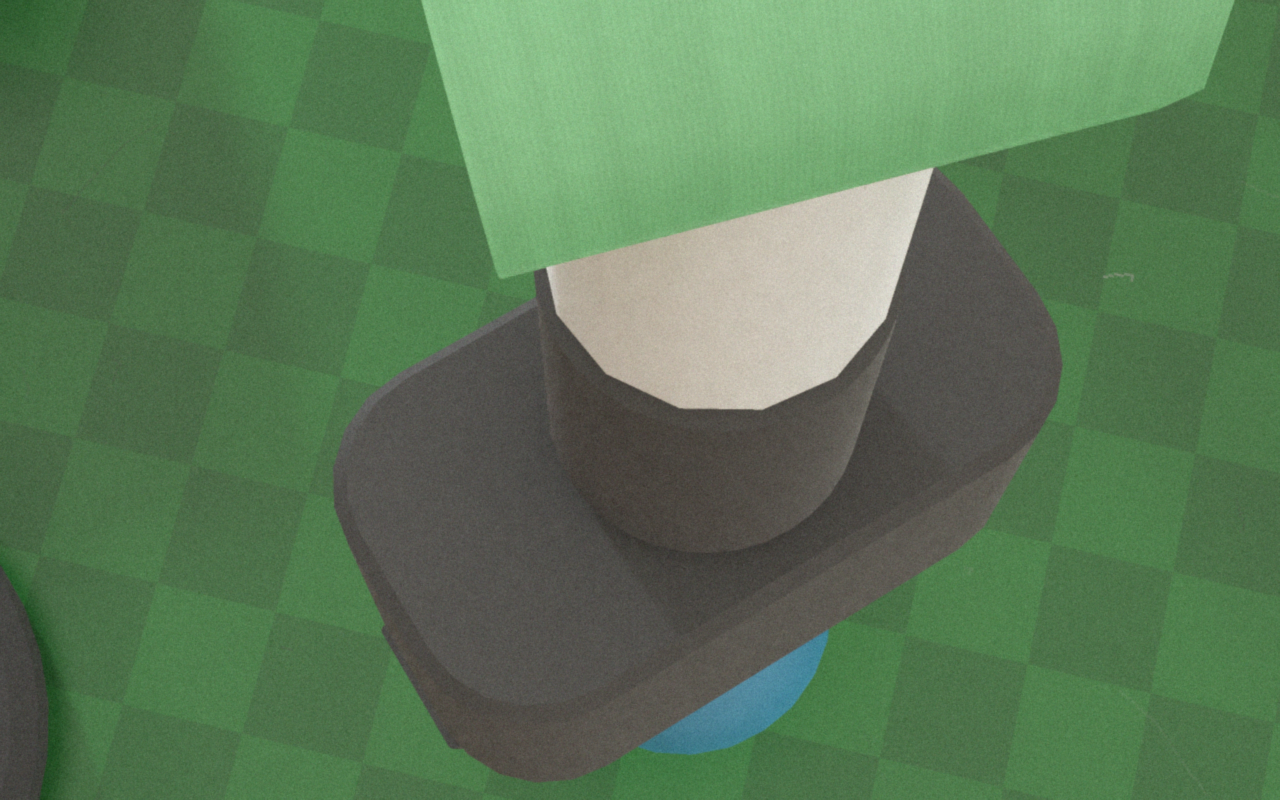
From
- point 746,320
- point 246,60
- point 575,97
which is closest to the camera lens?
point 575,97

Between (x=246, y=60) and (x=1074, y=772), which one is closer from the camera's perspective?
(x=1074, y=772)

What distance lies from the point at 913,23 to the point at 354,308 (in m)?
0.37

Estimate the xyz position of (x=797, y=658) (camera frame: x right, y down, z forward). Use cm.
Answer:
(2.9, 4.7, 35.6)

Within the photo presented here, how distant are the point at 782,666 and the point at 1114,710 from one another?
5.95 inches

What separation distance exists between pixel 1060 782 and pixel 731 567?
9.10 inches

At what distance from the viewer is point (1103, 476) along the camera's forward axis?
0.48m

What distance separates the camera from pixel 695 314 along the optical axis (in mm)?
193

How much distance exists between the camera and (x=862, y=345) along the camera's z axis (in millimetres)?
220

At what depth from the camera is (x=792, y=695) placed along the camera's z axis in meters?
0.36

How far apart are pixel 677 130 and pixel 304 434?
358mm

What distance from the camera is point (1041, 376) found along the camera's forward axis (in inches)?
10.94

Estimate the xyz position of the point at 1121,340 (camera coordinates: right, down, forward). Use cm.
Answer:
(12.1, -1.5, 49.1)

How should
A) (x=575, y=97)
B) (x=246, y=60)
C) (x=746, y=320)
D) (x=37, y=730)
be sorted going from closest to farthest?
(x=575, y=97) → (x=746, y=320) → (x=37, y=730) → (x=246, y=60)

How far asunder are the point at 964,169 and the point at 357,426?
0.867 ft

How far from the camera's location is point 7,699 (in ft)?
1.50

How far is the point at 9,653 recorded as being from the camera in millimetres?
462

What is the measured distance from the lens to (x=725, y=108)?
0.465 ft

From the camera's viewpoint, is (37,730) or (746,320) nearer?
(746,320)

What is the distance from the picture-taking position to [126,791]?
0.47 m

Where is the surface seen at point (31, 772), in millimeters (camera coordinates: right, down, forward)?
(-143, 87, 460)

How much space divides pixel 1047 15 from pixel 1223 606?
36.3 cm
